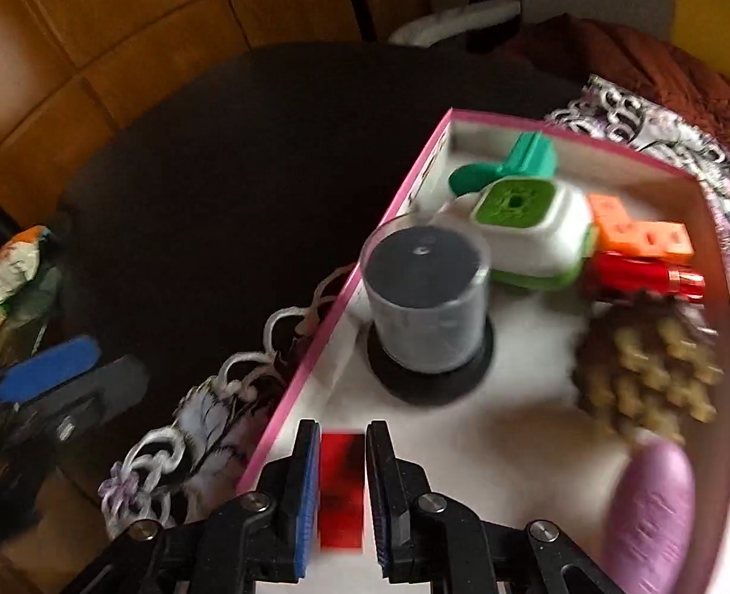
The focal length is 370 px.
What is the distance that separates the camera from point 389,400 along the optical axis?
0.155 m

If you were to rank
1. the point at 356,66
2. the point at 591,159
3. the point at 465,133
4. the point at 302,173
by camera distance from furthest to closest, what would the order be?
1. the point at 356,66
2. the point at 302,173
3. the point at 465,133
4. the point at 591,159

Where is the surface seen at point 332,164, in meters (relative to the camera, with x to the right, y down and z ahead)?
(-0.024, -0.104, 0.274)

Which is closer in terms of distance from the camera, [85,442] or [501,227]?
[501,227]

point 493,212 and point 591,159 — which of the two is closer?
point 493,212

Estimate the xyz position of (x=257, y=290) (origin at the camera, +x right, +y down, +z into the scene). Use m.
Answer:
(-0.064, -0.004, 0.214)

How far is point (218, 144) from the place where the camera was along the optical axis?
35.3cm

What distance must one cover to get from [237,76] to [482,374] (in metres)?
0.600

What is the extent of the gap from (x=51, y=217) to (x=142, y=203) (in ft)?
1.001

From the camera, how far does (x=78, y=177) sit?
0.499m

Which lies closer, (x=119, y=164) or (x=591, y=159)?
(x=591, y=159)

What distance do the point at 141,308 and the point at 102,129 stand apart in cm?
66.5

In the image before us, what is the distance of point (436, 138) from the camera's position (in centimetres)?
21.7

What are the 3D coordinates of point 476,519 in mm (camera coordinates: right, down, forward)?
(26, 49, 69)

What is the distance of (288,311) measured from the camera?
7.79 inches

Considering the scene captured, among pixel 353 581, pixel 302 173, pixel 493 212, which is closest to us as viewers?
pixel 353 581

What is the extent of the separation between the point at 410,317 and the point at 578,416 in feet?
0.302

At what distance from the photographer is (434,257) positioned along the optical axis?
0.113 metres

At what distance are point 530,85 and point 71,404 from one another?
42.9 cm

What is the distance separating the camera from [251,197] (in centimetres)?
27.3

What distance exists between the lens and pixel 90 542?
140 millimetres

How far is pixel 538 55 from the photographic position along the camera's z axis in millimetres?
526

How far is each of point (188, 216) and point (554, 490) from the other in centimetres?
31.6
